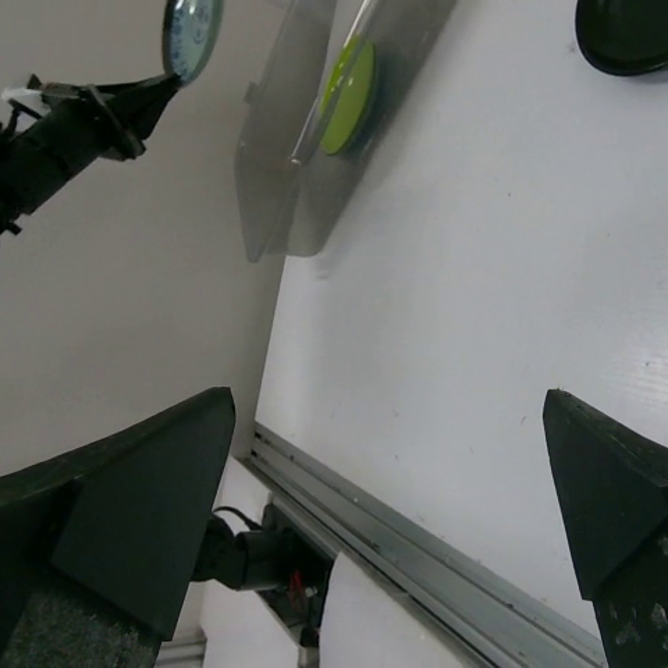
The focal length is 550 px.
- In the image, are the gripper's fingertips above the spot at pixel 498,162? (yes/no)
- No.
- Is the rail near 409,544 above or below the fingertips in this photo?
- In the photo, the rail near 409,544 is below the fingertips.
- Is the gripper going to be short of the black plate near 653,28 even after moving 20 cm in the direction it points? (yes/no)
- yes
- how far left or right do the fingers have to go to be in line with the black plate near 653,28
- From here, 6.2 in to the right.
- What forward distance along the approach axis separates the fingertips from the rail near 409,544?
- Something like 3.1 in.
